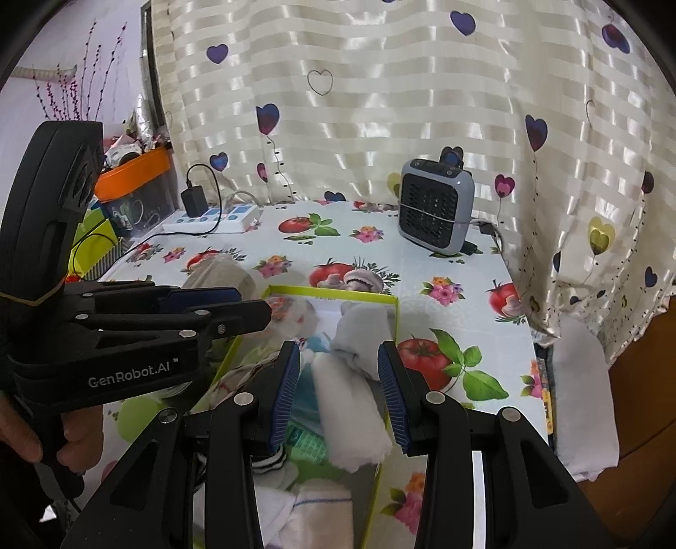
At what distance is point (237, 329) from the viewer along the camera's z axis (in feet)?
0.43

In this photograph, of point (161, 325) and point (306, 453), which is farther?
point (306, 453)

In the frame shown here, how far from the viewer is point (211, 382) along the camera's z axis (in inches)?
8.37

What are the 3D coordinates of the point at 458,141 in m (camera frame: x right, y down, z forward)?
(0.223, -0.259, 0.385)

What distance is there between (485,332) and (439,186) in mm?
199

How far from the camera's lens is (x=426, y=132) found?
1.297 feet

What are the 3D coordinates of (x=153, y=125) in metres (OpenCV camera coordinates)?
(-0.528, -0.456, 0.505)

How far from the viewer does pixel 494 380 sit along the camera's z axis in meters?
0.21

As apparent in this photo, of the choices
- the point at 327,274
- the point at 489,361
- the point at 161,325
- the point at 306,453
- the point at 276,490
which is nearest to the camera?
the point at 161,325

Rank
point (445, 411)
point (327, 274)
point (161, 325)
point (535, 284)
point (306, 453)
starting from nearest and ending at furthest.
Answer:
point (445, 411) → point (161, 325) → point (306, 453) → point (327, 274) → point (535, 284)

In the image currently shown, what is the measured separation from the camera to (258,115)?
0.43 meters

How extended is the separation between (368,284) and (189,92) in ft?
1.90

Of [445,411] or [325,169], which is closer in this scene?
[445,411]

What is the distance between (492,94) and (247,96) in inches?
18.62

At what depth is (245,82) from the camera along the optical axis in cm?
39.1

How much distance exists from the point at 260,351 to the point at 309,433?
0.08 metres

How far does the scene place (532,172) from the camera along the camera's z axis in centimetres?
33.7

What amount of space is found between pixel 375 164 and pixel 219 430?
0.50m

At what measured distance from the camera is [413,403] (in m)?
0.08

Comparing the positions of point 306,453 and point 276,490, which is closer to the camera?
point 276,490

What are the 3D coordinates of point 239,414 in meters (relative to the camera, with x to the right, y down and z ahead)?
(-0.030, 0.040, 0.069)

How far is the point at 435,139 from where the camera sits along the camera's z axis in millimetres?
398

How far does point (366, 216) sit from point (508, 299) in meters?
0.31
